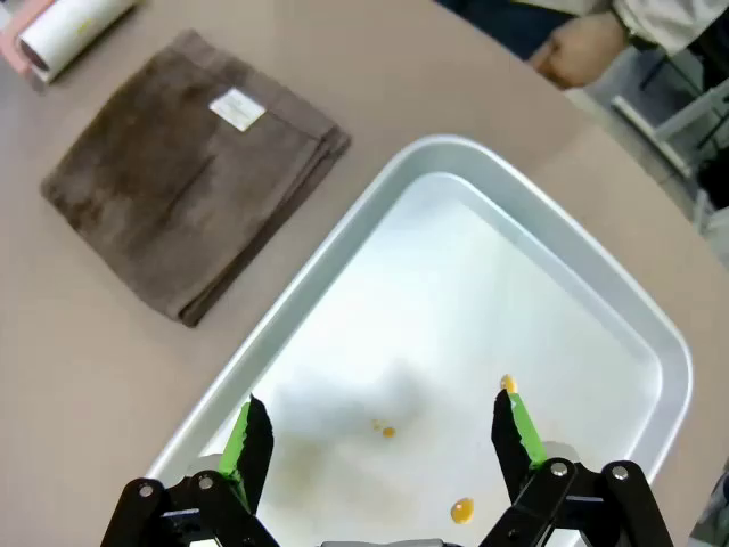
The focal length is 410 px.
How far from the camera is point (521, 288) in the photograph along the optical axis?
0.269 metres

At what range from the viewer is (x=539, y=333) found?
266mm

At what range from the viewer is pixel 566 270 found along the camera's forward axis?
0.276 m

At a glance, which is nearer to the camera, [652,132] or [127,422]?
[127,422]

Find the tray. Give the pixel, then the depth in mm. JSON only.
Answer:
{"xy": [615, 296], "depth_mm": 268}

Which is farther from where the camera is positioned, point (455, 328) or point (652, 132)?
point (652, 132)

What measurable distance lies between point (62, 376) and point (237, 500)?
21.8cm

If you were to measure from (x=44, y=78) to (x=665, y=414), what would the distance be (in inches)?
22.74

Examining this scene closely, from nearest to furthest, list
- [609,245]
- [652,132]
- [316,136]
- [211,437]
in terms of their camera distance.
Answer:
[211,437]
[316,136]
[609,245]
[652,132]

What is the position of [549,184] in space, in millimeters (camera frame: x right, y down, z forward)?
(140, -74, 288)

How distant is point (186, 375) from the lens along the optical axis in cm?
23.3

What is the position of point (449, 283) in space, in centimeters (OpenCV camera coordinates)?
(5.4, 0.1, 26.3)

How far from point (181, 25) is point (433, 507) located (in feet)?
1.332

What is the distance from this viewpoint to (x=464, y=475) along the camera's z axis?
24.4cm

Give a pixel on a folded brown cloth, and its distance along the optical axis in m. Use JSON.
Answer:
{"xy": [188, 188], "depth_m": 0.243}

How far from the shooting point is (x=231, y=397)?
22.2cm

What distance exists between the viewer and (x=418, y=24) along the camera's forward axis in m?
0.299

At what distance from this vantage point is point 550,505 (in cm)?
7.6

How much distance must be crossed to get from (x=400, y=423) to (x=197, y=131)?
0.747ft
